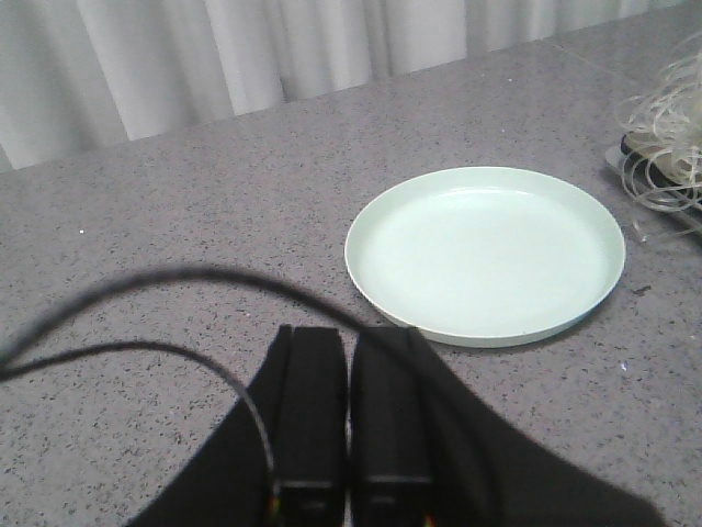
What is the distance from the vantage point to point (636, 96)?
21.24 inches

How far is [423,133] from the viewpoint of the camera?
0.543 meters

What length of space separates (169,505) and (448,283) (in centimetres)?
30.9

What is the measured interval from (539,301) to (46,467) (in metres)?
0.300

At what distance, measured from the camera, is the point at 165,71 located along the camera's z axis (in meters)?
0.619

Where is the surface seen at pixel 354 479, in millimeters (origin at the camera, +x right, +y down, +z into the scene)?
(0, 36, 80)

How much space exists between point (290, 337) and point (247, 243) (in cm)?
33.8

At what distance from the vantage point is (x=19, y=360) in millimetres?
365

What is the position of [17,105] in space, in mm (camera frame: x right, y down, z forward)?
(-361, -144, 585)

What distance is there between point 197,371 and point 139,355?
4.7 cm

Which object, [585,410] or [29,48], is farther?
[29,48]

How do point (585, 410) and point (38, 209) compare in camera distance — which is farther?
point (38, 209)

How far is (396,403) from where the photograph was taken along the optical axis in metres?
0.092

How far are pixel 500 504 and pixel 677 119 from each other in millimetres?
423

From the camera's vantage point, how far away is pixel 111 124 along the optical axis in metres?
0.639

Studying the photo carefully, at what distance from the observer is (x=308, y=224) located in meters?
0.445

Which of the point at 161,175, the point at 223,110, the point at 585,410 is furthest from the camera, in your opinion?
the point at 223,110

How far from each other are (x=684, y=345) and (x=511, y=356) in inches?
3.68

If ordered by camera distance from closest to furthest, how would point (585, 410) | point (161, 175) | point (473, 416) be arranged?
point (473, 416) < point (585, 410) < point (161, 175)

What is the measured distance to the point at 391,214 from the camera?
0.423 m

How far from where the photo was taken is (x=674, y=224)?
0.377 m

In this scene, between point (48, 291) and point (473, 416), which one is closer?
point (473, 416)

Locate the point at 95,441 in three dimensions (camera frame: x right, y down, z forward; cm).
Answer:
(-14.5, 11.4, 30.6)
